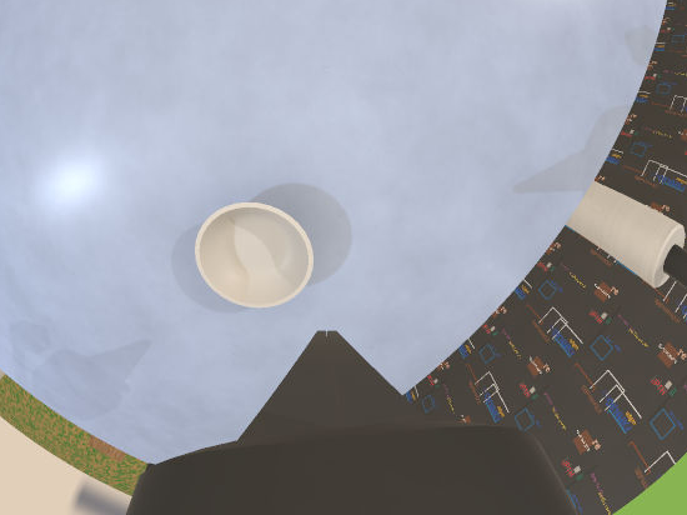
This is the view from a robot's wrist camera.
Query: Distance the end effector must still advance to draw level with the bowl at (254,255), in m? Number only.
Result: 0.102
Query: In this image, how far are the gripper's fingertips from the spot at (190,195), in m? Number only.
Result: 0.135
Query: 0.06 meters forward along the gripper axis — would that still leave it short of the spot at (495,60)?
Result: yes
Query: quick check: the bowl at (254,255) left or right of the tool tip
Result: left
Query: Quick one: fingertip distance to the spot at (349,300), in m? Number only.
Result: 0.125
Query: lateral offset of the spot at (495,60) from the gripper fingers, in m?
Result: right: 0.117
